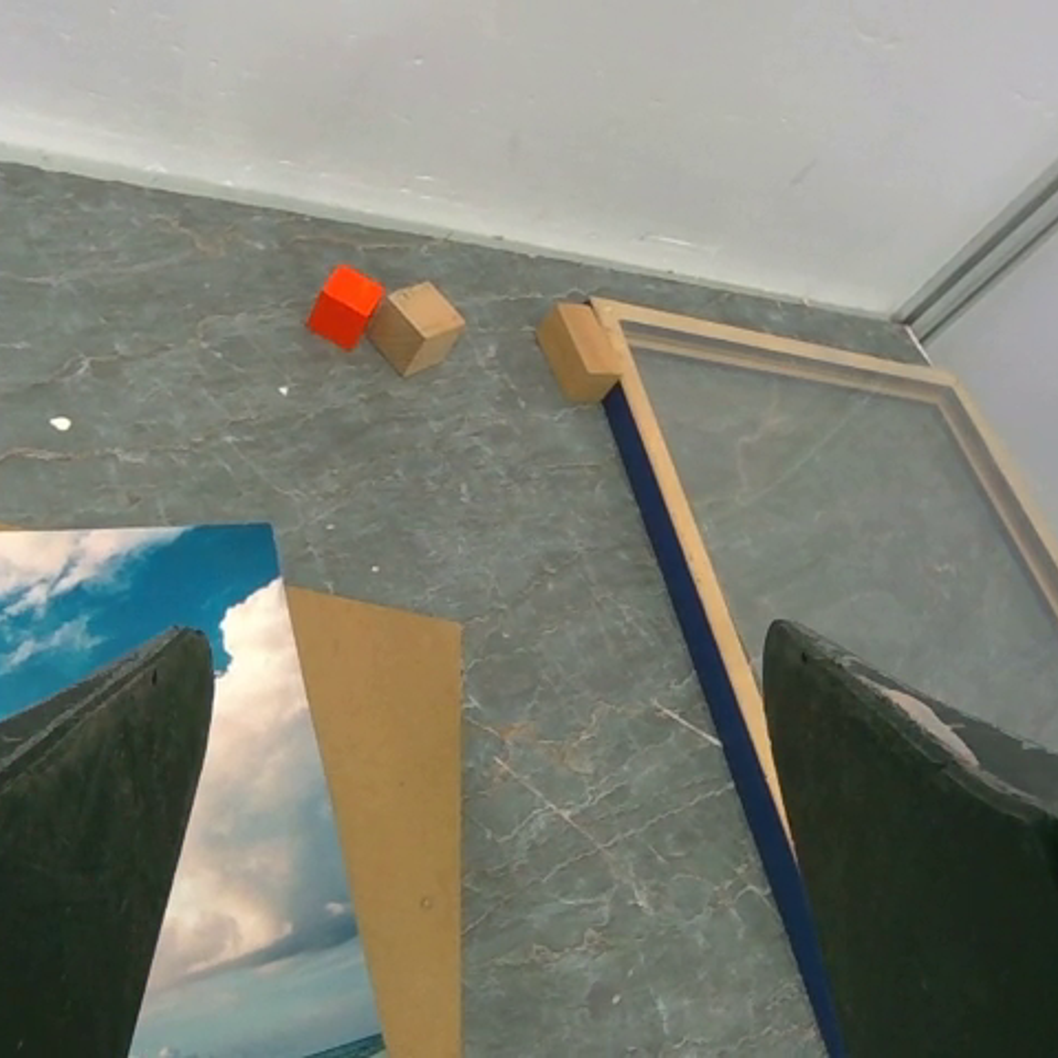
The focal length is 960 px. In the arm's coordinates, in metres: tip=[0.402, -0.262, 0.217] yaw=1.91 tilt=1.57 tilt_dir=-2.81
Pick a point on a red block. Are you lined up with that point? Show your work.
Red block: pixel (349, 296)
Where the gripper would land, going straight down: (209, 966)
Gap right in the image ≈ 0.006 m
Gap up in the image ≈ 0.291 m
Image right, in the arm's axes = (cos(yaw), sin(yaw)) = (cos(1.91), sin(1.91)) = (-0.333, 0.943)
Image up, in the arm's axes = (-sin(yaw), cos(yaw)) = (-0.943, -0.333)
Move = gap right × image right + gap up × image up = 0.006 × (-0.333, 0.943) + 0.291 × (-0.943, -0.333) = (-0.276, -0.091) m
New position = tip + move = (0.402, -0.262) + (-0.276, -0.091) = (0.126, -0.353) m
Length of the move = √((-0.276)² + (-0.091)²) = 0.291 m
Lined up (within 0.02 m)? 0.291 ≥ 0.02, so no
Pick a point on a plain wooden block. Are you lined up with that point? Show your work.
Plain wooden block: pixel (415, 331)
Where the gripper would land, going straight down: (209, 966)
Gap right in the image ≈ 0.040 m
Gap up in the image ≈ 0.282 m
Image right, in the arm's axes = (cos(yaw), sin(yaw)) = (cos(1.91), sin(1.91)) = (-0.333, 0.943)
Image up, in the arm's axes = (-sin(yaw), cos(yaw)) = (-0.943, -0.333)
Move = gap right × image right + gap up × image up = 0.040 × (-0.333, 0.943) + 0.282 × (-0.943, -0.333) = (-0.279, -0.056) m
New position = tip + move = (0.402, -0.262) + (-0.279, -0.056) = (0.123, -0.318) m
Length of the move = √((-0.279)² + (-0.056)²) = 0.285 m
Lined up (within 0.02 m)? 0.285 ≥ 0.02, so no
